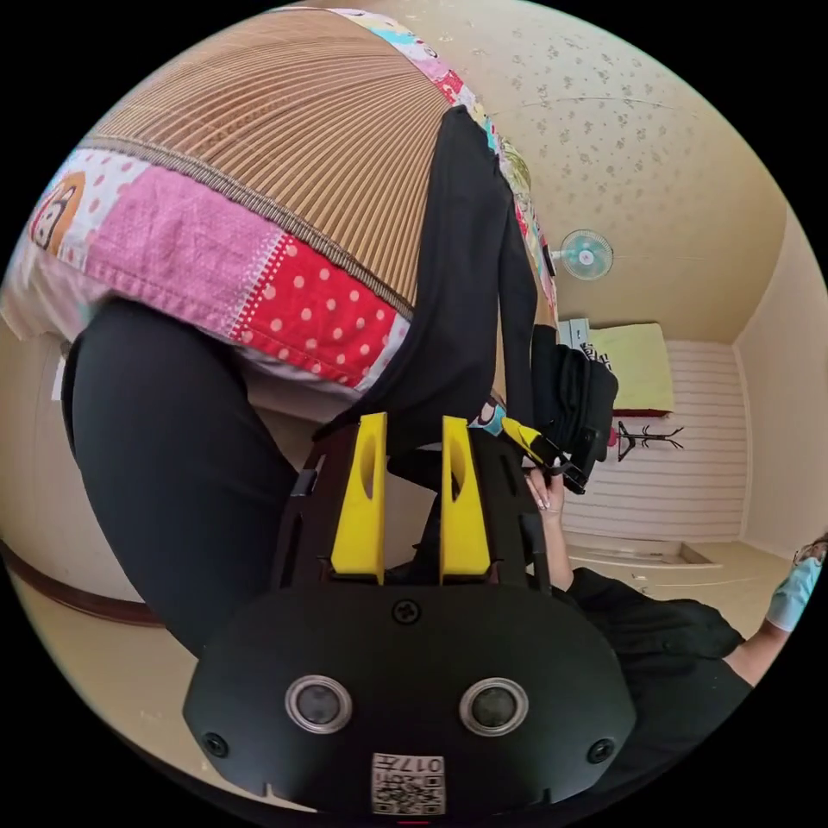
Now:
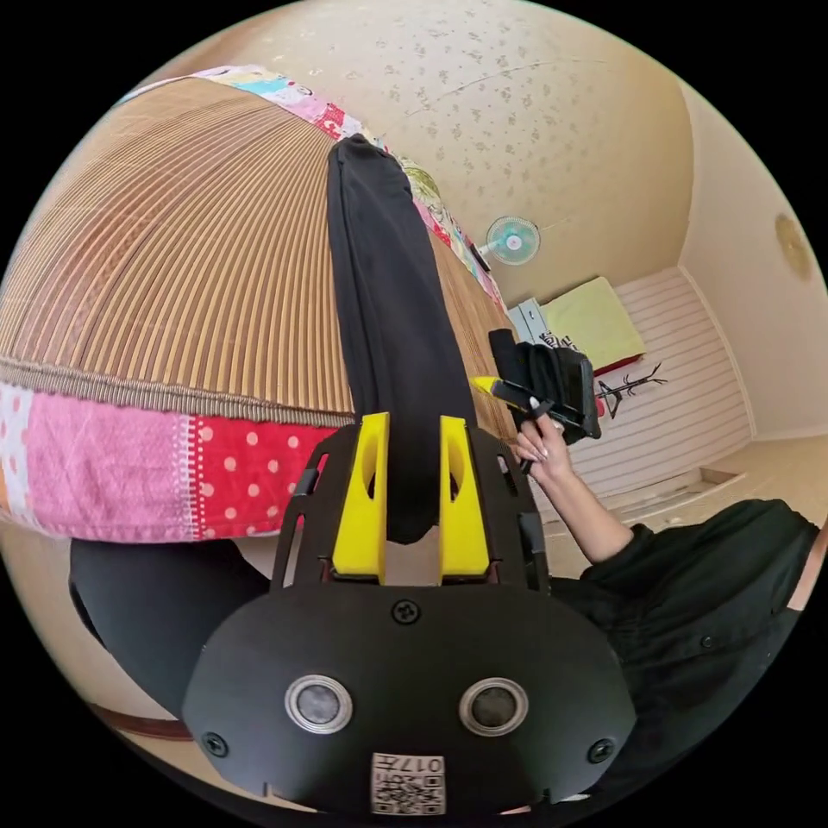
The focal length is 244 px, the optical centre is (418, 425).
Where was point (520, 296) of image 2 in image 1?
[574, 312]
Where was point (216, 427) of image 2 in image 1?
[301, 249]
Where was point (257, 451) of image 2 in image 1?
[323, 285]
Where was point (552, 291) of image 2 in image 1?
[606, 320]
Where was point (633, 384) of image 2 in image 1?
[650, 437]
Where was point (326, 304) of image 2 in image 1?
[413, 218]
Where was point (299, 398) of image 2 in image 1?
[372, 266]
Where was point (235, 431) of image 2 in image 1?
[314, 261]
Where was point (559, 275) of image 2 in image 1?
[618, 306]
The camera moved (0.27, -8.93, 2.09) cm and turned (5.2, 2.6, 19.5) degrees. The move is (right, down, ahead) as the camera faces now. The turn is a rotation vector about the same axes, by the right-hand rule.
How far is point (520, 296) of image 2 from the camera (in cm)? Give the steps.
Same point in image 1: (574, 312)
Lens distortion: too large to triangulate
Estimated depth ≈ 259.7 cm
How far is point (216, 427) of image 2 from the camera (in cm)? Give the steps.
Same point in image 1: (301, 249)
Lens distortion: too large to triangulate
Estimated depth ≈ 14.1 cm
